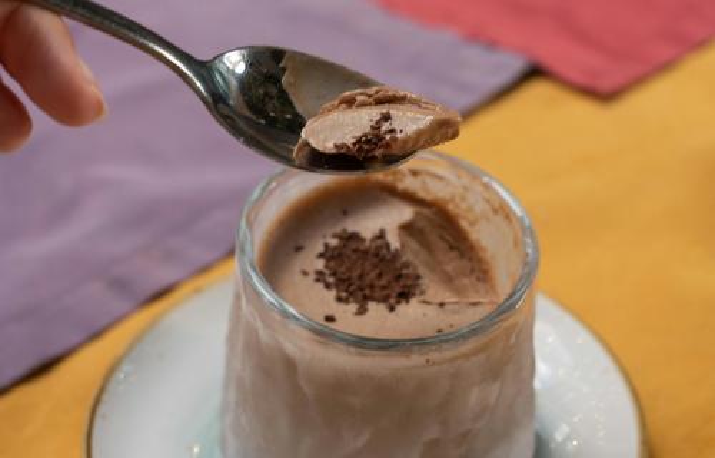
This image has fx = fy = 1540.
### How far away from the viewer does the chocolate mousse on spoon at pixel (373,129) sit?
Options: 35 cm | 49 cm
35 cm

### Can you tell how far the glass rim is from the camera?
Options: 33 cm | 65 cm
33 cm

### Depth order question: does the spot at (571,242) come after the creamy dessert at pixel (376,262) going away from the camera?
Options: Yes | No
Yes

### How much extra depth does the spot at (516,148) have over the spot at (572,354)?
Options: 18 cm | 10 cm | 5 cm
10 cm

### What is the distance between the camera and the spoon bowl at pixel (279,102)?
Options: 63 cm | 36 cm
36 cm

